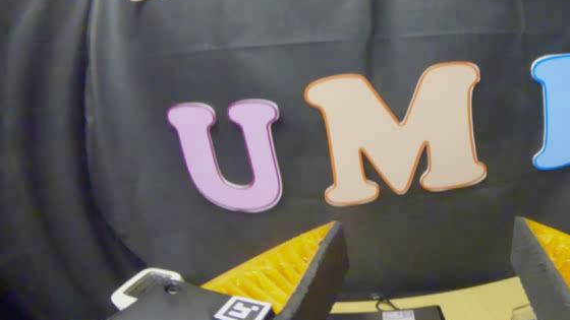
Input: At what distance from the camera does point (x=428, y=276) appear?
Output: 736 mm
Input: Distance of point (x=388, y=230) relative to point (x=428, y=276)?
Output: 189 mm
Input: Please compute the straight-line distance between point (x=394, y=76) and point (x=248, y=279).
Output: 610 mm
Input: Estimate how far from the lens point (x=393, y=169) is.
Output: 666 mm
Input: I want to know how far point (x=394, y=76) is from the camera.
Output: 622 mm
Input: Give the depth of point (x=388, y=230) relative to the camera.
Output: 720 mm
